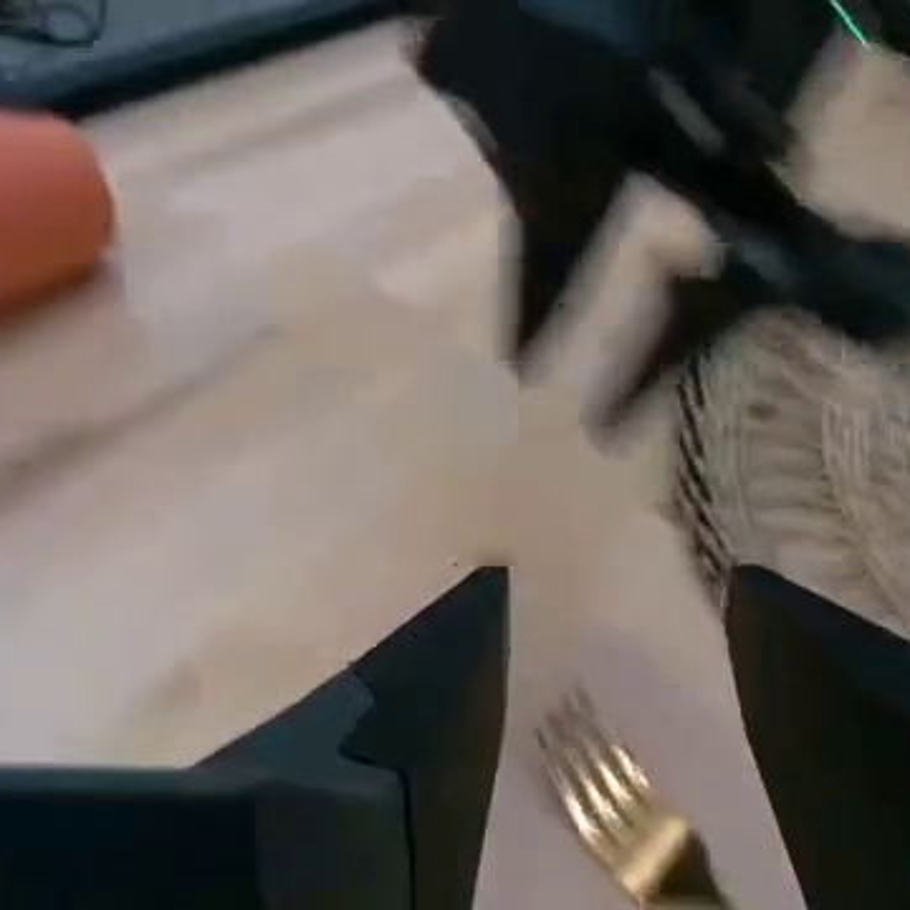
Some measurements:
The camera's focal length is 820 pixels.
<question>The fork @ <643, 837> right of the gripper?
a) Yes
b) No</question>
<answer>a</answer>
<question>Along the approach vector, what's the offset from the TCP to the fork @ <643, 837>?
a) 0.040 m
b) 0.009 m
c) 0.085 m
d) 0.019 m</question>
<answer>c</answer>
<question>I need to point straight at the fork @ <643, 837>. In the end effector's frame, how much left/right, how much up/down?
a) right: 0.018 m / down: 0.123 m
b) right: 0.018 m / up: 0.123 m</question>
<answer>a</answer>
